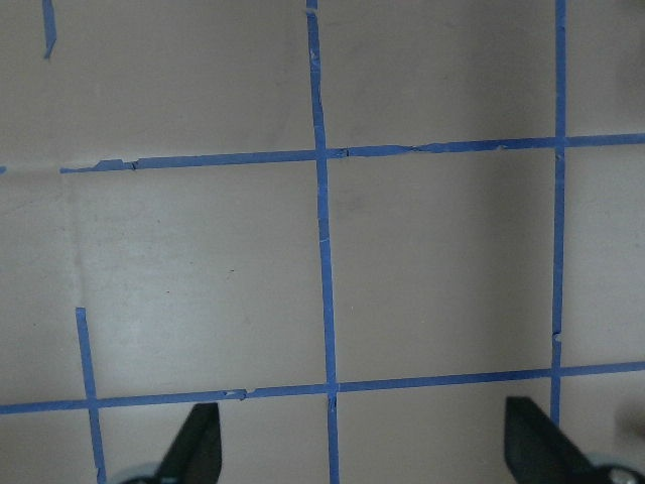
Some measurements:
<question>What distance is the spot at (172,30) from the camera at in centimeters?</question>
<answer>Close to 43.5 cm.</answer>
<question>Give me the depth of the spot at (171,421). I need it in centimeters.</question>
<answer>The camera is 48.6 cm from the spot at (171,421).</answer>
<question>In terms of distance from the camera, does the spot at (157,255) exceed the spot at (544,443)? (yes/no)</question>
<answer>yes</answer>
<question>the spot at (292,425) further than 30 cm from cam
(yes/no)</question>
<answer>yes</answer>
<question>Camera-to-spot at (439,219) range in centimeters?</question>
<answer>Around 47.0 cm.</answer>
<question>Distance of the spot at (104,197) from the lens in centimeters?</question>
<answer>45.2 cm, roughly.</answer>
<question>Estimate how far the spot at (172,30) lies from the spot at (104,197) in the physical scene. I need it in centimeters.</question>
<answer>I get 17.1 cm.</answer>
